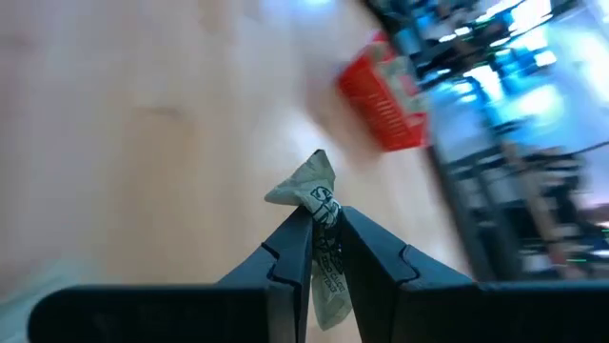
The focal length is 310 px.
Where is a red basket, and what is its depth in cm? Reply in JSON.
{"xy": [386, 90], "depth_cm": 37.4}
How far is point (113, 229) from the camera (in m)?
0.15
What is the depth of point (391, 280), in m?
0.06
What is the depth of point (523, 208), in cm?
267.4
